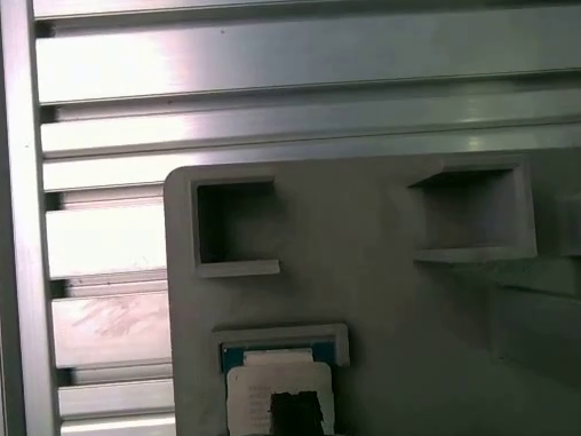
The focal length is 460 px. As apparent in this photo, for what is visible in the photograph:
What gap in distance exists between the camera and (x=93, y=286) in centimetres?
20.0

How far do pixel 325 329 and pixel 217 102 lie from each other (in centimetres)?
11.2

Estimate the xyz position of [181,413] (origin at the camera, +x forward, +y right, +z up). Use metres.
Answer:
(0.191, -0.047, -0.085)

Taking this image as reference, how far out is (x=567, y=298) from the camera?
16.4 cm

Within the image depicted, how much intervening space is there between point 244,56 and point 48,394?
177mm

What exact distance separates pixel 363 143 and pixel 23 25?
16.5cm

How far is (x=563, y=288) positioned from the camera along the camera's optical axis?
20.8cm

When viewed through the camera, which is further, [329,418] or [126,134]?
[126,134]

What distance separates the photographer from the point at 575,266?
0.209 metres

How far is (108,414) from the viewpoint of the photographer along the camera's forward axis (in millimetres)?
196

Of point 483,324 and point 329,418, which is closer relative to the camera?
point 329,418

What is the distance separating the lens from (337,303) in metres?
0.200

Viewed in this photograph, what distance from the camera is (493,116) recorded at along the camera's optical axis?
0.716 feet

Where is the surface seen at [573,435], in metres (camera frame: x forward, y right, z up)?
(0.205, 0.127, -0.097)

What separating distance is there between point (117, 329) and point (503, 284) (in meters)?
0.174

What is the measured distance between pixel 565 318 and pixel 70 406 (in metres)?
0.203

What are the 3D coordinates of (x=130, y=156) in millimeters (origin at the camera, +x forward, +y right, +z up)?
(204, -73, 28)

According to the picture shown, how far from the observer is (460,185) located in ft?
0.657

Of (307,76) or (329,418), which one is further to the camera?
(307,76)

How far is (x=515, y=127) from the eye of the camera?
21.9 centimetres

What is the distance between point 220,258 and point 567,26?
19.5cm
